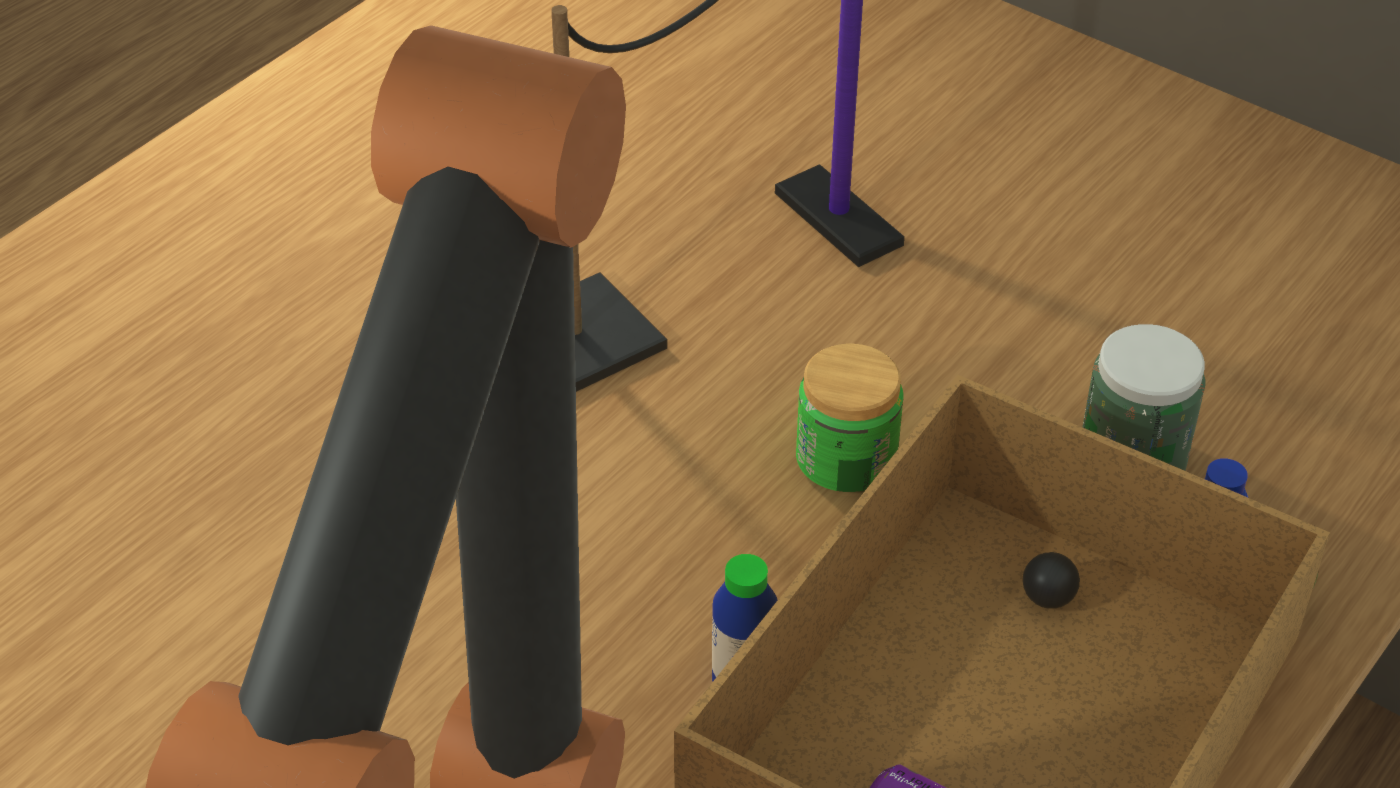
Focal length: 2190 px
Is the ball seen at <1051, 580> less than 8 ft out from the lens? yes
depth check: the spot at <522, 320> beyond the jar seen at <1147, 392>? no
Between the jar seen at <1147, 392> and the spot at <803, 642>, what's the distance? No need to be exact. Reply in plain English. The vector from the jar seen at <1147, 392> to the spot at <803, 642> has a length of 1 ft.
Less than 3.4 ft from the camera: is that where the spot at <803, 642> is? no
